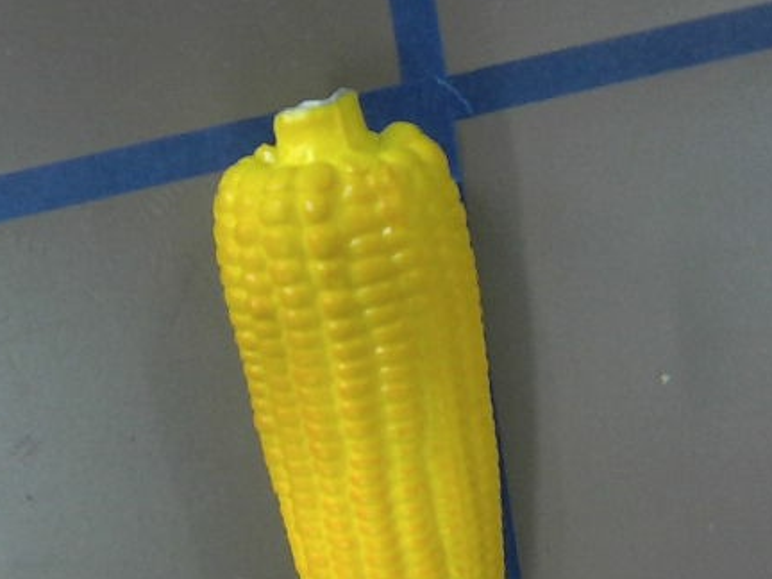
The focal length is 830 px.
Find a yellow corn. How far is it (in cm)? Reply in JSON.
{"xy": [344, 256], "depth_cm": 14.8}
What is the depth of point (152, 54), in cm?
17.7
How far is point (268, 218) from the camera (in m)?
0.15
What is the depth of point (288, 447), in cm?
16.7
